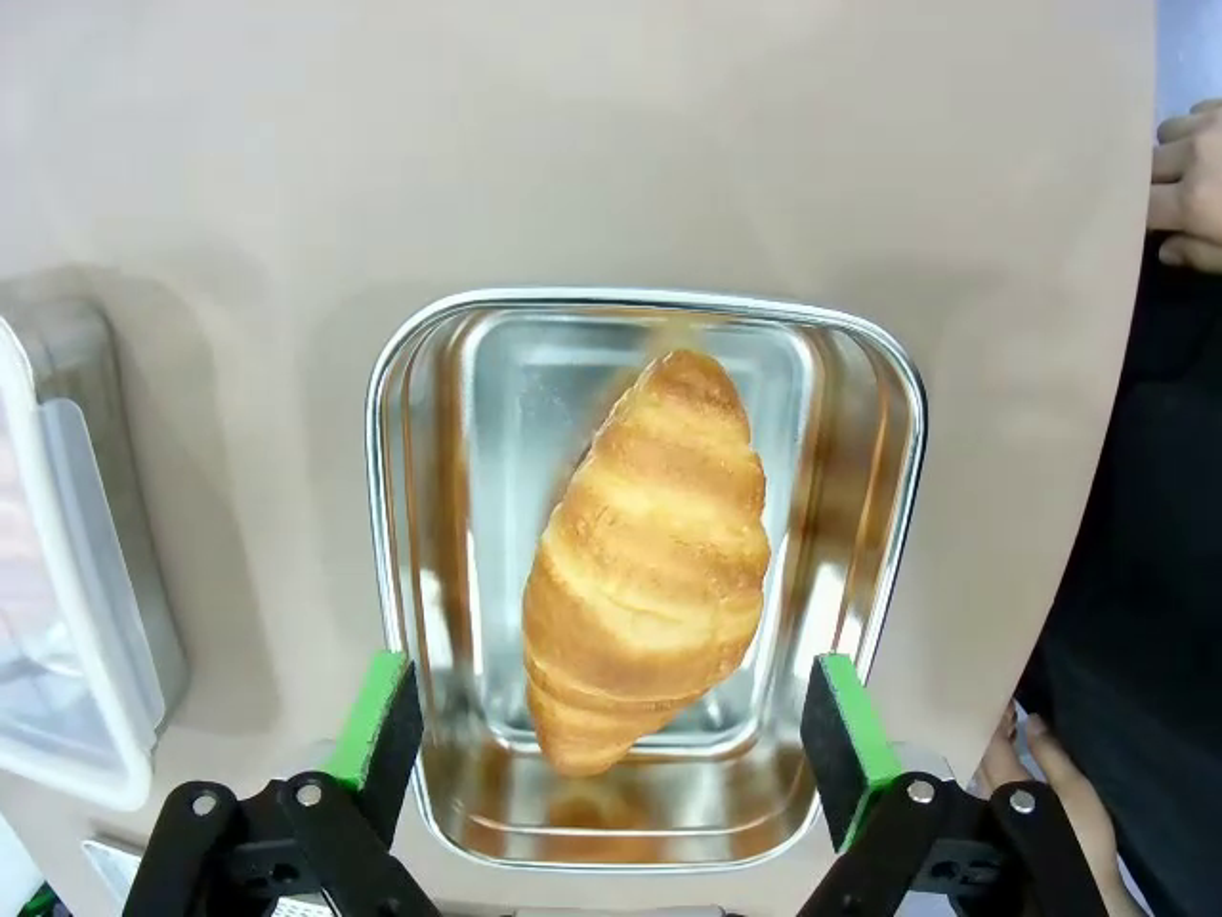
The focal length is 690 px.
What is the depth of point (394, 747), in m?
0.11
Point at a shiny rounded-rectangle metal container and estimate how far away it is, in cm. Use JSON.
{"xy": [493, 386], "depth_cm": 19.9}
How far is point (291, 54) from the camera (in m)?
0.16
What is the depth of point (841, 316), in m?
0.14
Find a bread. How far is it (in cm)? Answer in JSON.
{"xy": [642, 600], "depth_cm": 17.2}
